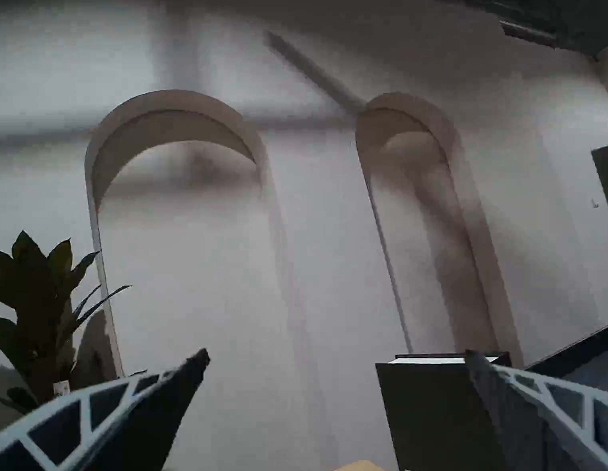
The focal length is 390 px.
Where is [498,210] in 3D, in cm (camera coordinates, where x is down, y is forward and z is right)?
(-17.0, 231.7, 121.3)

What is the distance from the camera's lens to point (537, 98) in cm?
310.7

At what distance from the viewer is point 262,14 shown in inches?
81.53

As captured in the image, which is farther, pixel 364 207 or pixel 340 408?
pixel 364 207

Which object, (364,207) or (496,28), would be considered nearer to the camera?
(364,207)

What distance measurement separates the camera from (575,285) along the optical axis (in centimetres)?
240.4

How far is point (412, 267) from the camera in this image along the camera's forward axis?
2.237m

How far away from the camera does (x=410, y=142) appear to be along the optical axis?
2459 mm

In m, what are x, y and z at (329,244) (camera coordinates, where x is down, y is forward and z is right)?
(0.040, 1.874, 0.117)

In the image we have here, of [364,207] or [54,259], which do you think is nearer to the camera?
[54,259]

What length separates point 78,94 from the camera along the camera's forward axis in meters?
1.649

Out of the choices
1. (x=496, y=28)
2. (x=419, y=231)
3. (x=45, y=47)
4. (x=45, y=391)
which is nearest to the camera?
(x=45, y=391)

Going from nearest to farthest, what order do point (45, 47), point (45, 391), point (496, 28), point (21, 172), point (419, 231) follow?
point (45, 391), point (21, 172), point (45, 47), point (419, 231), point (496, 28)

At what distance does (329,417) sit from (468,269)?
1.322 meters

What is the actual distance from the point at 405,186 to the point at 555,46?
2655 millimetres

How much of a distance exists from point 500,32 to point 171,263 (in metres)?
2.936

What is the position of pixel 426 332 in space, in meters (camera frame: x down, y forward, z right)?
(0.559, 2.157, 0.700)

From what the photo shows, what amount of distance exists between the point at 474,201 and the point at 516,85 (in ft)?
3.691

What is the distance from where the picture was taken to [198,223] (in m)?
1.882

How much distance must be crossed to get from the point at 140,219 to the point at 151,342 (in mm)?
558

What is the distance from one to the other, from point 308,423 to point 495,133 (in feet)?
7.084

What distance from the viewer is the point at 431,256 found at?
229.7cm

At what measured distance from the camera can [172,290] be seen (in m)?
1.772
